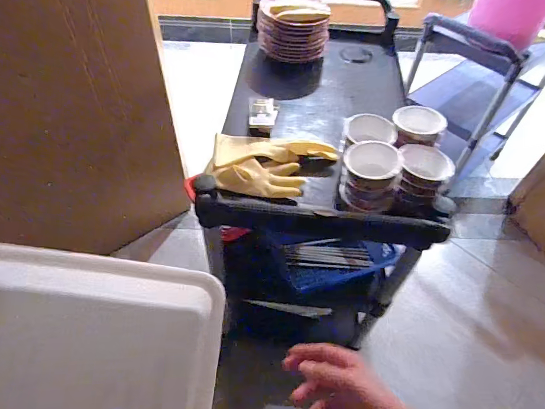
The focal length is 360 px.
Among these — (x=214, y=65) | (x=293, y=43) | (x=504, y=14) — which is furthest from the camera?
(x=214, y=65)

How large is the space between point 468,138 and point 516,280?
0.720 metres

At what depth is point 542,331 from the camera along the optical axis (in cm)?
161.6

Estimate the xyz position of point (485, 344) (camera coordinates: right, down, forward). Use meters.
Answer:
(0.884, 0.583, 1.509)

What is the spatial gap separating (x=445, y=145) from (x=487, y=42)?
18.66 inches

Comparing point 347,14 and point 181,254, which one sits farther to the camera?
point 181,254

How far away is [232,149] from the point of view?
85.2cm

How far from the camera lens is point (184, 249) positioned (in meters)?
1.679

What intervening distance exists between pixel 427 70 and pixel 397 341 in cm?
156.7

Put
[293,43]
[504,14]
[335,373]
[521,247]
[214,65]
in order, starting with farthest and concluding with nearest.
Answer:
[214,65]
[521,247]
[504,14]
[293,43]
[335,373]

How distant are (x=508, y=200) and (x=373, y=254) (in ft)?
4.550

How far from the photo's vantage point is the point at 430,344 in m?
1.460

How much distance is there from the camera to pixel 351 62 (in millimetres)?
1202

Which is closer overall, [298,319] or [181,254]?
[298,319]

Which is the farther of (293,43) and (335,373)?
(293,43)

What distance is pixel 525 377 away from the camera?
1453 millimetres

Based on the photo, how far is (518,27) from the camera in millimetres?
1319

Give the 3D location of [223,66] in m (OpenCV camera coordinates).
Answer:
(-0.347, -0.973, 2.555)

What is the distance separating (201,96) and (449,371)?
6.042 ft

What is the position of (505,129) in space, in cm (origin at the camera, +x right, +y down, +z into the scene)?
(128.7, -41.1, 200.1)

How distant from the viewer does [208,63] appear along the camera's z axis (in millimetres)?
2583

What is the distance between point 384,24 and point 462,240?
1098mm

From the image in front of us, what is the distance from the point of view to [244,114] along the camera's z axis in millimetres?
949
